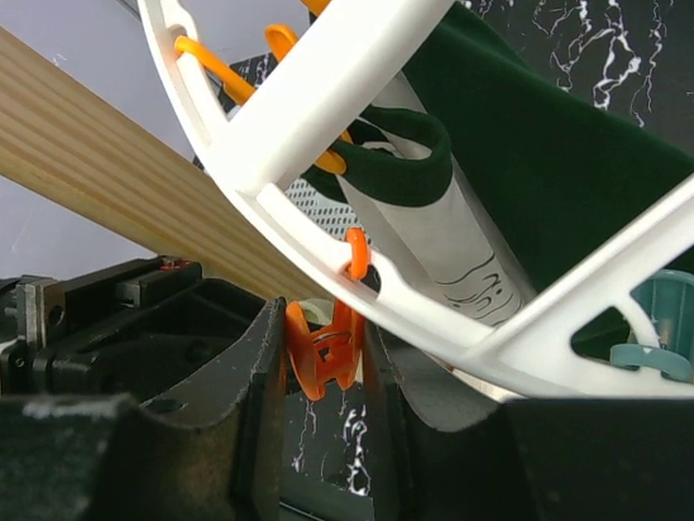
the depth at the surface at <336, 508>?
Somewhere near 548 millimetres.
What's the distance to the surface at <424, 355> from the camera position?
I'd say 103 millimetres.
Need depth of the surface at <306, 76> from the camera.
115 millimetres, roughly.
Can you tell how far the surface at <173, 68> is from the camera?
Roughly 131 millimetres from the viewpoint.
